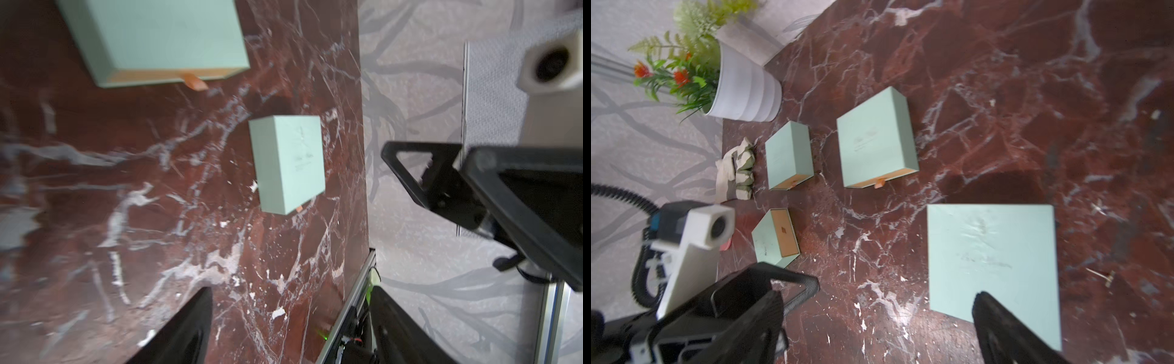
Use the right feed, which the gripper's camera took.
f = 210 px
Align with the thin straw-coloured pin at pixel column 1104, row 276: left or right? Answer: Right.
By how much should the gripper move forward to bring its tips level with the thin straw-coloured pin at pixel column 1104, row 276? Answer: 46 mm.
